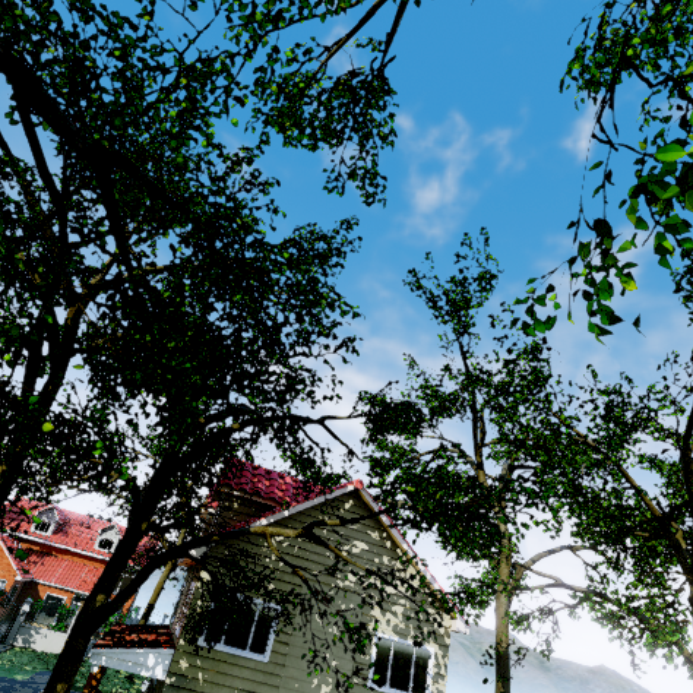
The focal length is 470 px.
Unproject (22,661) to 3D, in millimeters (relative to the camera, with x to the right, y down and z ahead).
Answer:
(-18146, 17603, 25245)

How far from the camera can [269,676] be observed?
12703 mm

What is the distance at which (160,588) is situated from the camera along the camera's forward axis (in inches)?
1264

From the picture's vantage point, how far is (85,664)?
2736cm

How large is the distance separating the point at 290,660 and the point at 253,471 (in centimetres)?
562

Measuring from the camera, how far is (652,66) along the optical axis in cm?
1238

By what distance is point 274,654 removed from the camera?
1296cm

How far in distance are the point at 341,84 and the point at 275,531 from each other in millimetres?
18518

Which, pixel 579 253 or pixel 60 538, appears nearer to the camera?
pixel 579 253

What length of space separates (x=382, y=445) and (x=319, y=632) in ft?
136

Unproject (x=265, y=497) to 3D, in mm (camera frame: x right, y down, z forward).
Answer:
(-2648, 4856, 14894)

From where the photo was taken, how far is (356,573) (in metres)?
9.01

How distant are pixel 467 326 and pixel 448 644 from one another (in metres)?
22.5

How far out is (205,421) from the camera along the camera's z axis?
11589mm

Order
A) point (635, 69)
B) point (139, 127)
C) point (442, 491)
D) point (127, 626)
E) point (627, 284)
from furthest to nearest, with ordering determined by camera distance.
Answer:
point (127, 626), point (139, 127), point (627, 284), point (442, 491), point (635, 69)

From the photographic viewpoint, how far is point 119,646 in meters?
11.8

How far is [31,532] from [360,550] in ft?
138

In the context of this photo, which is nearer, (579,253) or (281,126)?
(579,253)

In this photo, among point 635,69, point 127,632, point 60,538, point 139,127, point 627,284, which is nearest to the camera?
point 635,69

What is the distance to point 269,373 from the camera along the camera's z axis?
29.1 feet

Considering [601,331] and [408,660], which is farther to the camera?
[408,660]

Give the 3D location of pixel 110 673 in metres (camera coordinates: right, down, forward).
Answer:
(-13.90, 19.15, 26.76)

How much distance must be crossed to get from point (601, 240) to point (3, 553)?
4694cm
